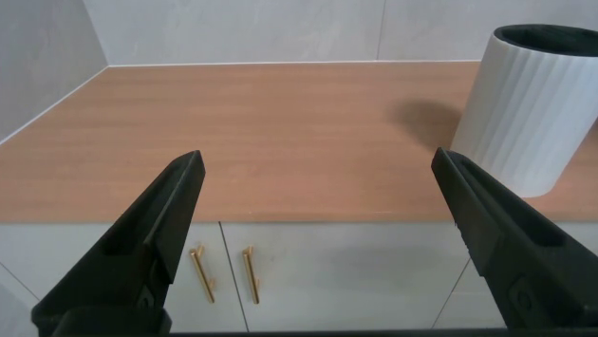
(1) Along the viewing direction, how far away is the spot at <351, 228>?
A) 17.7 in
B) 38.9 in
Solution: A
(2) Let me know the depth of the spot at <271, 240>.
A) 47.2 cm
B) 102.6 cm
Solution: A
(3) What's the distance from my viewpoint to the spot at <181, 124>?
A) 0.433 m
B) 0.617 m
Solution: B
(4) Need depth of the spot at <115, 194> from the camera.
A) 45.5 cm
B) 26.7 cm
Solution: A
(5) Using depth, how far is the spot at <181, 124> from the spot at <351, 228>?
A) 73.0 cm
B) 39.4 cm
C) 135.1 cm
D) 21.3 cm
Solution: B
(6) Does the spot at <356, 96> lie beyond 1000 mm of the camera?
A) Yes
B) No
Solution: B
